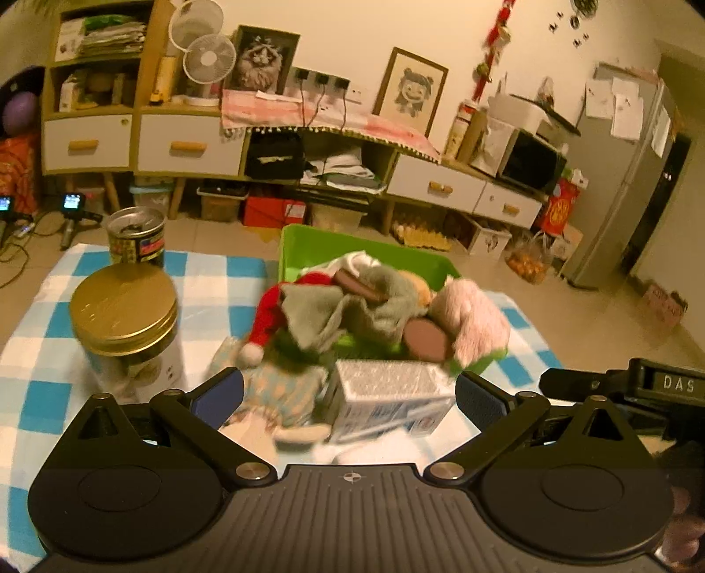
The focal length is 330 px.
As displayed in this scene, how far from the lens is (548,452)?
0.058 metres

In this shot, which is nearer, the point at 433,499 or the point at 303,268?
the point at 433,499

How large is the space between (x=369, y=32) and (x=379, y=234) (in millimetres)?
889

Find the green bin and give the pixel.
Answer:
[365,246]

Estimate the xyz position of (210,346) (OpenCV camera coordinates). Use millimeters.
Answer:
(-141, 48, 306)

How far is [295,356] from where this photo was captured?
27.8 centimetres

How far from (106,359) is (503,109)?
1.650 m

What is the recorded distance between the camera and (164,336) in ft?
0.613

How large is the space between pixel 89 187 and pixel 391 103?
1.250 m

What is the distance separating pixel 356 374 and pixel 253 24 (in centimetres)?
129.9

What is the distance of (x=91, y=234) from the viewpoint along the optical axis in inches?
33.18

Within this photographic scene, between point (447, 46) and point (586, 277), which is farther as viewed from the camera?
point (586, 277)

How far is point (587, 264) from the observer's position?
5.359ft

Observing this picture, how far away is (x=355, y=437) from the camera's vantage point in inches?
10.24

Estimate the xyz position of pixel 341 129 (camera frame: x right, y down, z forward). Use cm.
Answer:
(-3.4, -57.1, 102.1)

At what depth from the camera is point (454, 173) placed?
124.4 cm

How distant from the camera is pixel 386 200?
1325 millimetres

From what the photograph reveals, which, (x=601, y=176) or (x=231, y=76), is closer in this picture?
(x=231, y=76)
